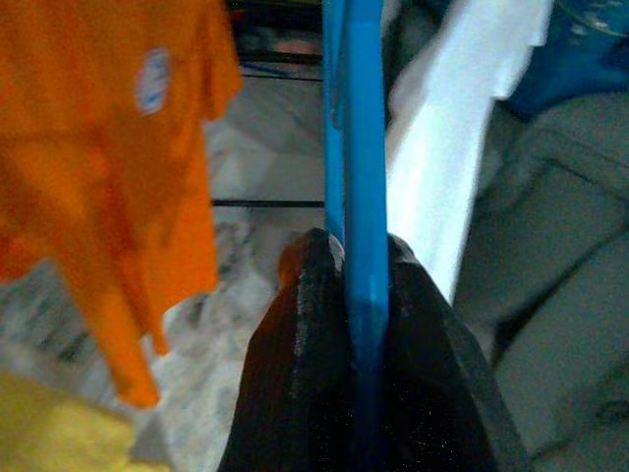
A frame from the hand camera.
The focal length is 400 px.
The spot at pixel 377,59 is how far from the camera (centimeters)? 7.6 cm
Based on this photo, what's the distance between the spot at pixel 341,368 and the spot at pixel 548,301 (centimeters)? 65.3 cm
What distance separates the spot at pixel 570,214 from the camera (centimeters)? 55.0 cm
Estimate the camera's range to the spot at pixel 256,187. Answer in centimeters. 102.9 cm
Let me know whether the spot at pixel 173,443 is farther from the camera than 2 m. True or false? False
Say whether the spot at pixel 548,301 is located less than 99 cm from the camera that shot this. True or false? True
